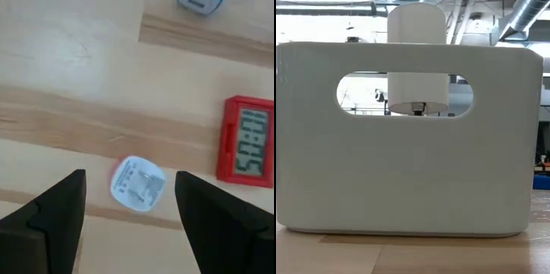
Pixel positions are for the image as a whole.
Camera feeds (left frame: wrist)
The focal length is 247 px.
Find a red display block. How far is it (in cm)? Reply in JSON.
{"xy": [250, 141], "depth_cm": 17.4}
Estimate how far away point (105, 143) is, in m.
0.181
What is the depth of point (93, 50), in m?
0.183
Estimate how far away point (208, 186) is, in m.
0.087
